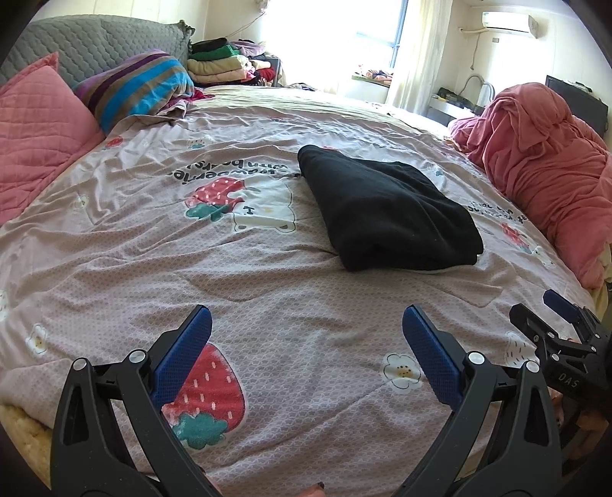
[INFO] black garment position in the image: (386, 206)
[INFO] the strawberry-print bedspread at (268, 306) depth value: 178 mm
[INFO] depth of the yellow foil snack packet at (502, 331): can't see any yellow foil snack packet
